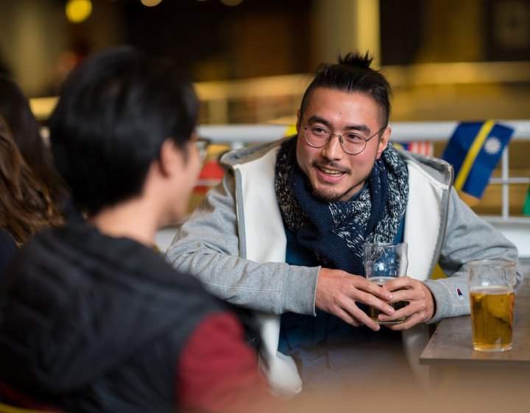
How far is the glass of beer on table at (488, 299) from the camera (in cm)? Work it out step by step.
Edges: (490, 259), (496, 351)
True size ≈ 16.6 cm
Size in the image = √((496 − 490)² + (351 − 259)²) = 92 px
Focal length ≈ 820 px
Distance = focal length × true size ÷ size in the image = 820 × 16.6 ÷ 92 = 148.0 cm
